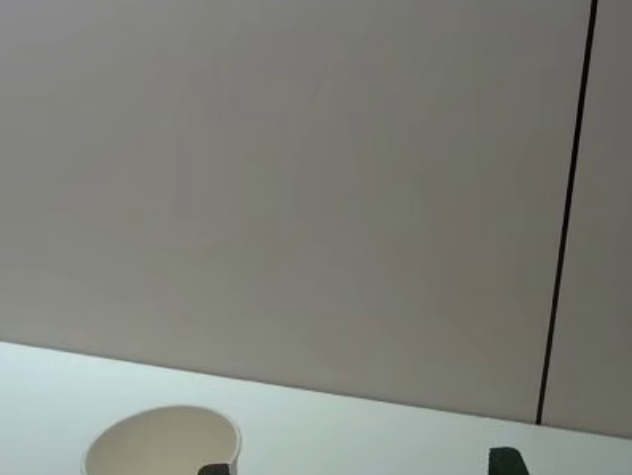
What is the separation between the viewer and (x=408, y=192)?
0.583 meters

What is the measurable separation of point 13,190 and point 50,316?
152 millimetres

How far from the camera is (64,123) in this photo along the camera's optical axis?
0.667 metres

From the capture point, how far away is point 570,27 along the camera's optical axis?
50.5cm

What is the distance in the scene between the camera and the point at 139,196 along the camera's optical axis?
66.8 cm

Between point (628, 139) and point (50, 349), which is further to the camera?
point (50, 349)

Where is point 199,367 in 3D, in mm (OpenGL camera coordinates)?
(-131, -148, -709)

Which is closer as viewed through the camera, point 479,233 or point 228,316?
point 479,233

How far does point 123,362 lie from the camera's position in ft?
2.397

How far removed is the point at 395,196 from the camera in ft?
1.927

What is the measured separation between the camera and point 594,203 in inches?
21.11

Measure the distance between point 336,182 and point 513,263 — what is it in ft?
0.597

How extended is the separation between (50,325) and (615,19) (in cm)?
67.1

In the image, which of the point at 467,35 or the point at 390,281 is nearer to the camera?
the point at 467,35

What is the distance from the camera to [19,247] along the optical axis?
2.399 ft

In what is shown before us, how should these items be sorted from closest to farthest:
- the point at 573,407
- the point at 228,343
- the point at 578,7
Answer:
the point at 578,7 < the point at 573,407 < the point at 228,343

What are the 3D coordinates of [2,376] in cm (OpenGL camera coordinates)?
(-35.3, -15.8, -71.1)

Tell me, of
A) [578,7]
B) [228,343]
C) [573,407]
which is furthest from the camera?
[228,343]

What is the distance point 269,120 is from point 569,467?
432 millimetres

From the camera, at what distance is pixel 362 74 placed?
564 mm

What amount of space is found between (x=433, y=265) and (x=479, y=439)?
0.588ft

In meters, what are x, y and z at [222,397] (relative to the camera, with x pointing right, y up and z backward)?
(-0.102, -0.175, -0.675)

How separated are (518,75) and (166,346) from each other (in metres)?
0.467
